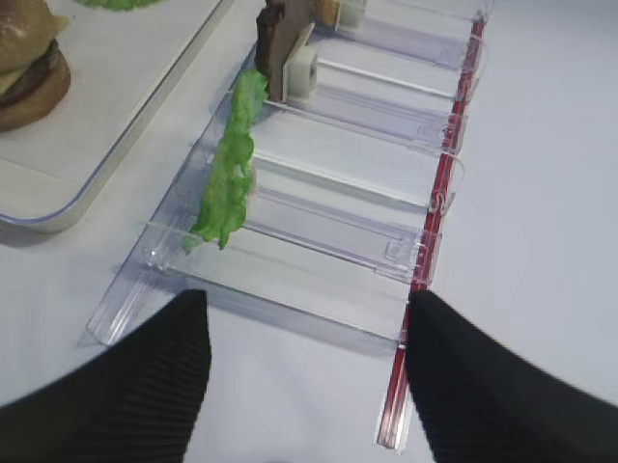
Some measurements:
the red strip located at (425,280) range from camera = 30.9 cm
the spot at pixel (398,403) depth estimate = 26.7 cm
lens-to-spot at pixel (37,79) distance = 34.6 cm
the spot at pixel (92,260) depth (from camera) = 30.1 cm
